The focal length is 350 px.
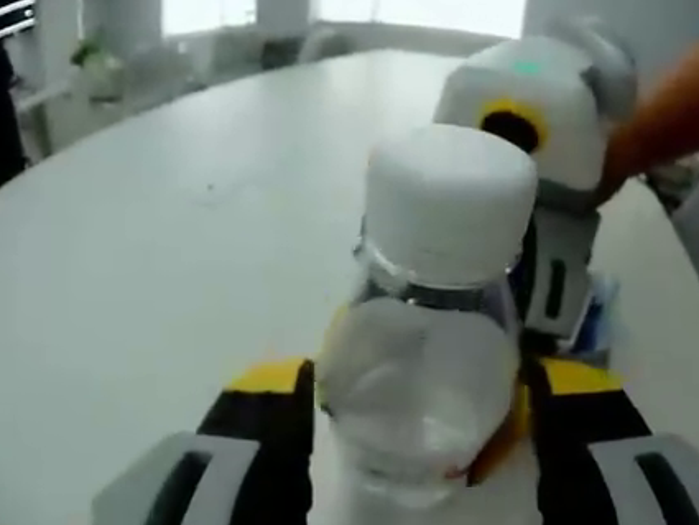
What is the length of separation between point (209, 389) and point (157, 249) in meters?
0.182

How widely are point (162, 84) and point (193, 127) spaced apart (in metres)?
1.898

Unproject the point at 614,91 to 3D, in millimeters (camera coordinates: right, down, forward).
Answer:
(99, -64, 93)

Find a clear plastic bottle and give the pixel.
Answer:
(423,374)

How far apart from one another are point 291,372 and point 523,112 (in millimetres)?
116

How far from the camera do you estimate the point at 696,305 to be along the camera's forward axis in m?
0.222

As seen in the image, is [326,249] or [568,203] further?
[326,249]

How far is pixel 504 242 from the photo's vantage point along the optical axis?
66 mm

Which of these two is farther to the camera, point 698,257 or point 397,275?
point 698,257

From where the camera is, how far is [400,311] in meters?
0.075

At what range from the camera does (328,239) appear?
33.9 cm

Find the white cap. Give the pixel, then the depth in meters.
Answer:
(449,206), 0.061 meters

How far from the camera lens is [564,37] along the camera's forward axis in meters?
0.103

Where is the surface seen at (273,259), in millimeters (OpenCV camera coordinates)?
(-70, -2, 316)

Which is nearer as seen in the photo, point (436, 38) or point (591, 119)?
point (591, 119)

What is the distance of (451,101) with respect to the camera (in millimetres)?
116

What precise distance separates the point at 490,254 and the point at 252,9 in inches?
144.45

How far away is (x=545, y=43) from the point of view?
104 millimetres

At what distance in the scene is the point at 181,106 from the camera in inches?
31.99
